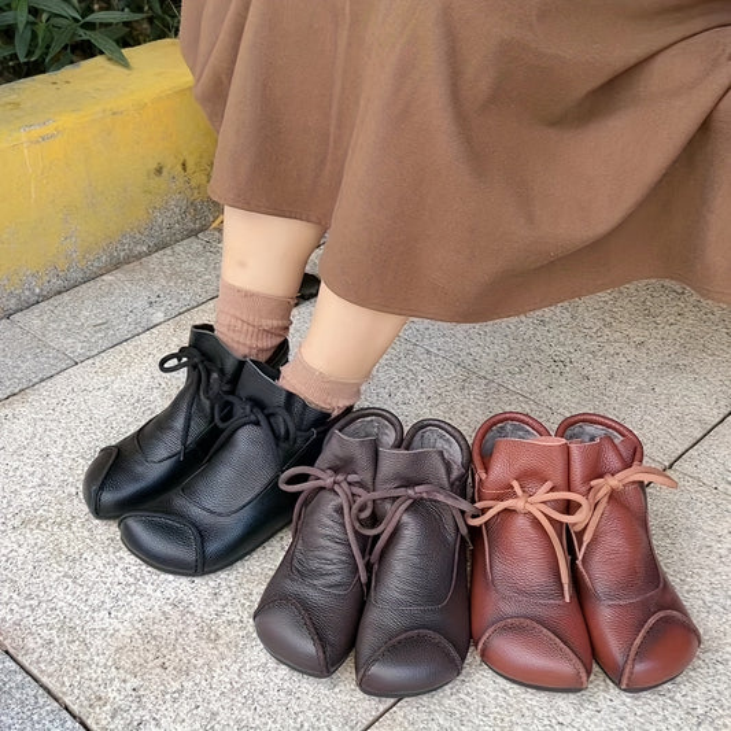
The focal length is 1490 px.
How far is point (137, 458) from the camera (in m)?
1.430
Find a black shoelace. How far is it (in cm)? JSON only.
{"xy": [199, 381], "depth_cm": 143.3}
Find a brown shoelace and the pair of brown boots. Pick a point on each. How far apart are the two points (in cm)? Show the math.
Brown shoelace: pixel (401, 508), depth ≈ 131.2 cm
Pair of brown boots: pixel (558, 534), depth ≈ 132.8 cm
Gap in the image plane ≈ 14.3 cm
Depth gap = 132.8 - 131.2 = 1.6 cm
Total distance = √(gap in the image plane² + depth gap²) = √(14.3² + 1.6²) = 14.4 cm
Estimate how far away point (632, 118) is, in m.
1.272
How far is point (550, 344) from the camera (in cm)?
175.5
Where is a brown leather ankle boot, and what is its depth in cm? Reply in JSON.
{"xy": [624, 560], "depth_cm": 130.3}
